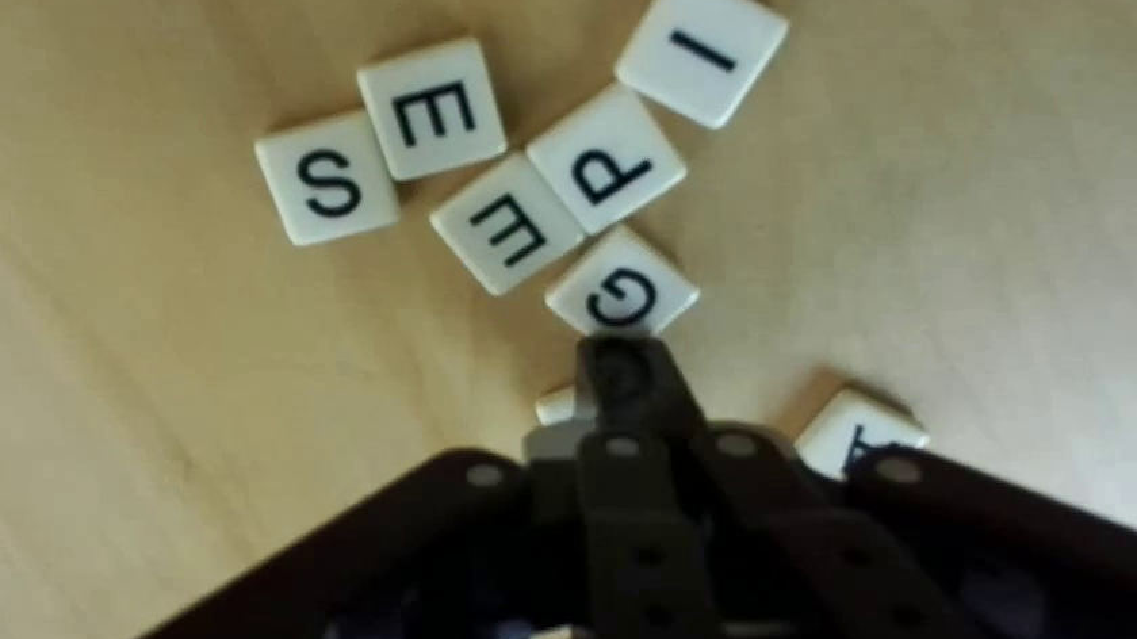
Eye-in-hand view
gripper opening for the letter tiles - 1.8 centimetres
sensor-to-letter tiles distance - 15.6 centimetres
